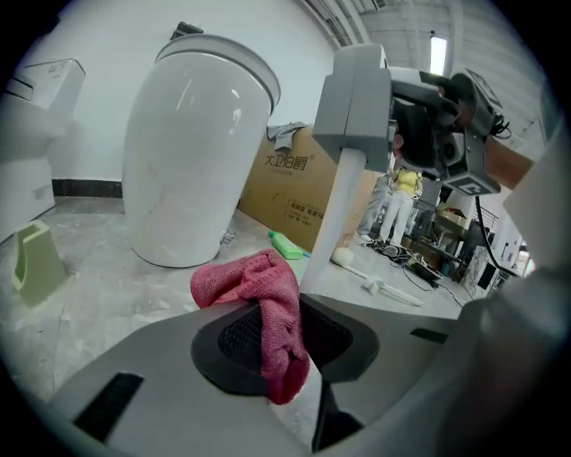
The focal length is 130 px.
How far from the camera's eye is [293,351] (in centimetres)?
8.0

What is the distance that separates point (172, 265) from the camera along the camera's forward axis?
10.09 inches

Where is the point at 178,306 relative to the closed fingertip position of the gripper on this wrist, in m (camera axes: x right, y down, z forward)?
(-0.198, 0.087, 0.079)

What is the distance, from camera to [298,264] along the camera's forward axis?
501mm

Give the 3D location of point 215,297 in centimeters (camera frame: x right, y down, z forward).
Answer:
(-5.6, 5.6, 9.7)

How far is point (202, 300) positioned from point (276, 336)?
0.068 m

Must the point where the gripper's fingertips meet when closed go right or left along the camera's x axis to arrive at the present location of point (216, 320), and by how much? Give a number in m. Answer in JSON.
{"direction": "left", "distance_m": 0.043}

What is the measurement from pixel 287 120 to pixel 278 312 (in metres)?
1.439

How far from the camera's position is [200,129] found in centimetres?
16.1

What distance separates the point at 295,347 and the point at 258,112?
1.142ft

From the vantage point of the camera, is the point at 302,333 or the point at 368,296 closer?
the point at 302,333

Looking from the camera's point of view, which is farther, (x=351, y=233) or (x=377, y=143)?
(x=351, y=233)

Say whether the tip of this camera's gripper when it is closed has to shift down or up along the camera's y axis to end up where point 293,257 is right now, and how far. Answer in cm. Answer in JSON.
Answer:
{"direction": "down", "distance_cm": 5.9}

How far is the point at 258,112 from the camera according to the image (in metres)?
0.213

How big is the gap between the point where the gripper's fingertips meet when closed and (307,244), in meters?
0.565

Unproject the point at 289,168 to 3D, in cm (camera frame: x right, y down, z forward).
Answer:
(3.4, -34.3, 71.7)

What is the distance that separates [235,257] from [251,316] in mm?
368

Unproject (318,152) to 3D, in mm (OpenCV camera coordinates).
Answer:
(176, -385, 606)

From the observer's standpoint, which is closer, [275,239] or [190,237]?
[190,237]

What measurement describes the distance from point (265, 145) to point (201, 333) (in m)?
1.013

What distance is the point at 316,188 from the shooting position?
24.63 inches

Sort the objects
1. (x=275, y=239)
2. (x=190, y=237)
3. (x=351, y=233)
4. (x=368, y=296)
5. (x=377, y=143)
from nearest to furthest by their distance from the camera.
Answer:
(x=377, y=143) < (x=190, y=237) < (x=368, y=296) < (x=275, y=239) < (x=351, y=233)

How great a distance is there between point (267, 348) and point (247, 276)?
5.4 centimetres

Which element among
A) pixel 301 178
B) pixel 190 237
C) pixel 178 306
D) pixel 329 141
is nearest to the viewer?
pixel 329 141

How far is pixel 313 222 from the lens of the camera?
63.9 centimetres

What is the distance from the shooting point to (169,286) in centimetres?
21.8

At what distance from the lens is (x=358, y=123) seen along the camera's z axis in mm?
64
